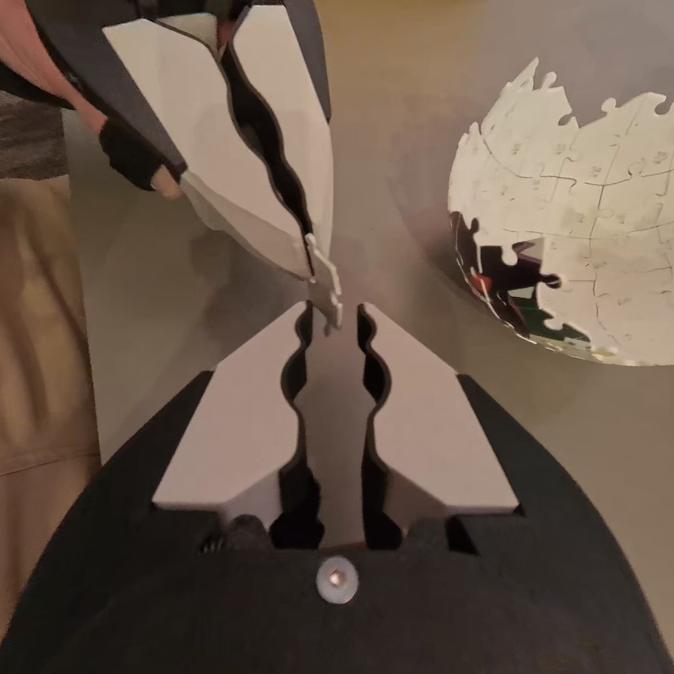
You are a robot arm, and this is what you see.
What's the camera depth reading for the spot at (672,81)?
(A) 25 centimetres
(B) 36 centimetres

(A) 25 centimetres

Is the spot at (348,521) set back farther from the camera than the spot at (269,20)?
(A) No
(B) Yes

(B) Yes

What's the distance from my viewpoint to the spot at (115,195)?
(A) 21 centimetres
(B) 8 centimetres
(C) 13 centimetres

(A) 21 centimetres

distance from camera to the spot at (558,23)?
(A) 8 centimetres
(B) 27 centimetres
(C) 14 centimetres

(B) 27 centimetres

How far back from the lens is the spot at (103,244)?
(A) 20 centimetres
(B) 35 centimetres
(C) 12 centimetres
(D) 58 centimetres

(A) 20 centimetres

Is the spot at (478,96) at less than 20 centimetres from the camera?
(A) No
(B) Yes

(A) No

